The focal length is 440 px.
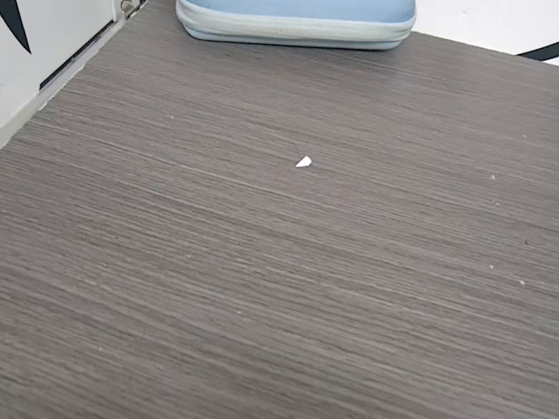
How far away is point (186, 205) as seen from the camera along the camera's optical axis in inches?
9.04

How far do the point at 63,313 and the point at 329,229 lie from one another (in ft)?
0.440

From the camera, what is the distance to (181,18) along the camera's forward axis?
0.339 m

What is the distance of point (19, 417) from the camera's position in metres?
0.144

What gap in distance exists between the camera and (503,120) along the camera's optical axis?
0.336 m

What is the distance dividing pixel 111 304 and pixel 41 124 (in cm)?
13.2

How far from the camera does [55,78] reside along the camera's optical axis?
1.221 feet

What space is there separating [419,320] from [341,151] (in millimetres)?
112

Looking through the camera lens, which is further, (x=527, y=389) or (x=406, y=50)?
(x=406, y=50)

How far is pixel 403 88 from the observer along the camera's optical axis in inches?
13.62

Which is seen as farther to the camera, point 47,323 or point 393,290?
point 393,290

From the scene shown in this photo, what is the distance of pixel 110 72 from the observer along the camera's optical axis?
0.303 metres

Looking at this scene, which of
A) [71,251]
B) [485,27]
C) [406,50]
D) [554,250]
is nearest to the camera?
[71,251]

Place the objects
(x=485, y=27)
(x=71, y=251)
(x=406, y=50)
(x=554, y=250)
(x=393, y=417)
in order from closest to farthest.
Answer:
(x=393, y=417)
(x=71, y=251)
(x=554, y=250)
(x=406, y=50)
(x=485, y=27)

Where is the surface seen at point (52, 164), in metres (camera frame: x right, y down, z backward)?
(-0.126, -0.023, -0.234)

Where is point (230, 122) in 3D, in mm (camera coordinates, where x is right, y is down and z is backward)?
(-32, -50, -284)

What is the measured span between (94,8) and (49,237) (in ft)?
0.909

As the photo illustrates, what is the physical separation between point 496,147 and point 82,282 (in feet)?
0.875

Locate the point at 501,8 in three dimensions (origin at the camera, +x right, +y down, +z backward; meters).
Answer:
(0.185, -0.157, -0.419)

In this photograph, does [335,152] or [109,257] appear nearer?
[109,257]

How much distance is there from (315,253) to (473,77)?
0.763 ft

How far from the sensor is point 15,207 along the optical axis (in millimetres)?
210

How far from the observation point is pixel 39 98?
35.1 cm
